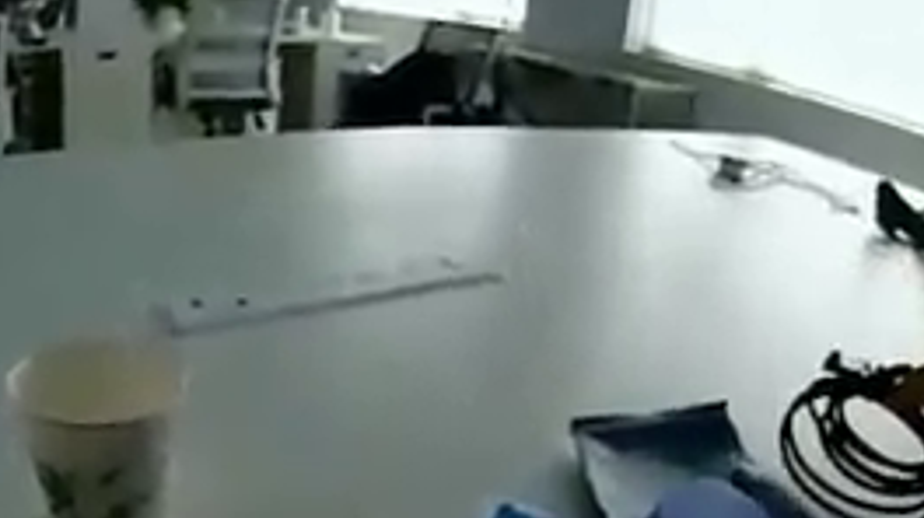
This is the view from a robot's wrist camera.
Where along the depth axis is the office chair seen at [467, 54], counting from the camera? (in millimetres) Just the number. 2849
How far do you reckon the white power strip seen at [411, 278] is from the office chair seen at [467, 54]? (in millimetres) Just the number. 2454
